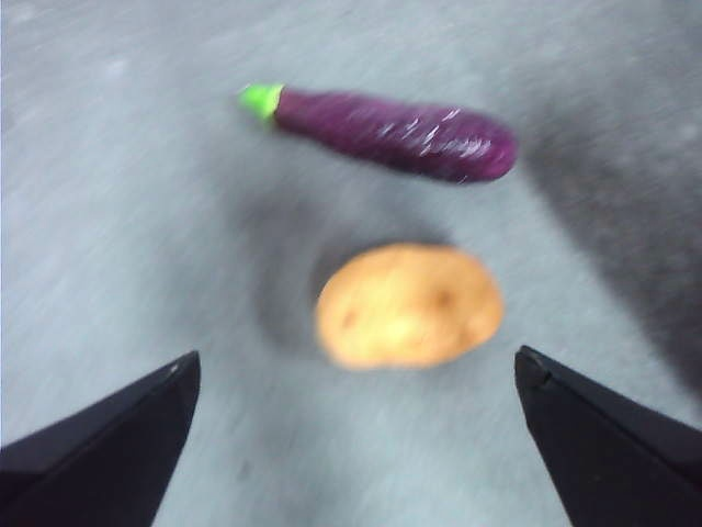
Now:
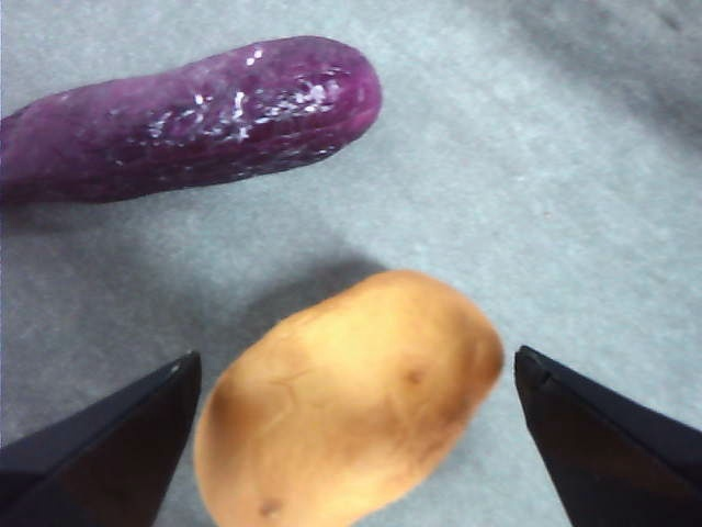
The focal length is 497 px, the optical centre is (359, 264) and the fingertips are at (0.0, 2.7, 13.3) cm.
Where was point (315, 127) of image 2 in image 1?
[465, 163]
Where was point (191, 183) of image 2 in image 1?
[384, 166]
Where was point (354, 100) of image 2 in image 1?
[495, 157]
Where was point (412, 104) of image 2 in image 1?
[534, 178]
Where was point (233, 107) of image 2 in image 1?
[428, 134]
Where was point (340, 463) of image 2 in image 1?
[393, 312]
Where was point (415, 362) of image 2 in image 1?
[449, 290]
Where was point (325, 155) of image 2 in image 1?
[464, 181]
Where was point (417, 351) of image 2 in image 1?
[453, 286]
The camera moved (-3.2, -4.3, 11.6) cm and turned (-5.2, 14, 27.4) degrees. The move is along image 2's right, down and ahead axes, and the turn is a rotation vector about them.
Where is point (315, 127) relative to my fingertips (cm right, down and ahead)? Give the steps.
Same point in image 1: (465, 163)
Lens distortion: small
Without the rotation = (465, 163) rotated by (5.2, -14, -27.4) degrees = (278, 108)
Shift in x = 278 - 315 = -37 px
Pixels from centre = 278 - 359 = -81 px
Depth = (focal length * move right - pixels from centre * move ahead) / shift = (497 * (-3.2) - (-81) * 11.6) / (-37) = (-1590.4 - (-939.6)) / (-37) = -650.8 / (-37) = 17.6 cm
Right of the camera = (x - centre x) * depth / focal length = (315 - 359) * 17.6 / 497 = -1.6 cm
Down from the camera = (y - centre y) * depth / focal length = (127 - 264) * 17.6 / 497 = -4.9 cm
From the fingertips = (right, down, depth) - fingertips = (-1.6, -4.9, 17.6) - (0.0, 2.7, 13.3) = (-1.6, -7.6, 4.3) cm
Is that point where the fingertips would close? no
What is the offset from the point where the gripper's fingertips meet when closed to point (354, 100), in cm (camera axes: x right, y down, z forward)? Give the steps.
Same point in image 1: (495, 157)
Lens distortion: small
Without the rotation = (495, 157) rotated by (5.2, -14, -27.4) degrees = (302, 90)
Shift in x = 302 - 354 = -52 px
Pixels from centre = 302 - 359 = -57 px
Depth = (focal length * move right - pixels from centre * move ahead) / shift = (497 * (-3.2) - (-57) * 11.6) / (-52) = (-1590.4 - (-661.2)) / (-52) = -929.2 / (-52) = 17.9 cm
Right of the camera = (x - centre x) * depth / focal length = (354 - 359) * 17.9 / 497 = -0.2 cm
Down from the camera = (y - centre y) * depth / focal length = (100 - 264) * 17.9 / 497 = -5.9 cm
From the fingertips = (right, down, depth) - fingertips = (-0.2, -5.9, 17.9) - (0.0, 2.7, 13.3) = (-0.2, -8.6, 4.6) cm
Is that point where the fingertips would close? no
